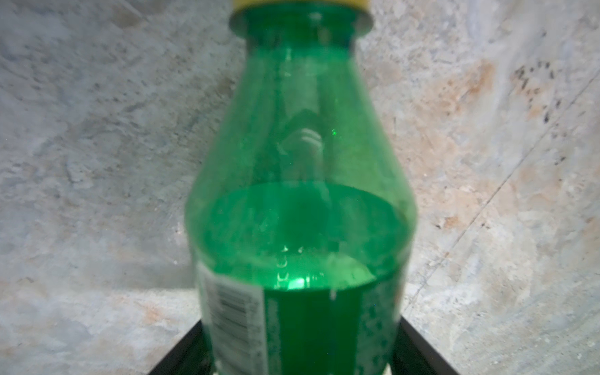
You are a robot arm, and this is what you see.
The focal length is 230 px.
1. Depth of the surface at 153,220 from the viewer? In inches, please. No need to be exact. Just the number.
4
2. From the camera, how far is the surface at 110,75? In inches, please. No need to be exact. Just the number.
3
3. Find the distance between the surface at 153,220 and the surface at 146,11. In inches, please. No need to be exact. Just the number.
3
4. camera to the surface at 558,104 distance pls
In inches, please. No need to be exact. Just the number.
4
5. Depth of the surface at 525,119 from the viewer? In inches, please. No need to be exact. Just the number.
4
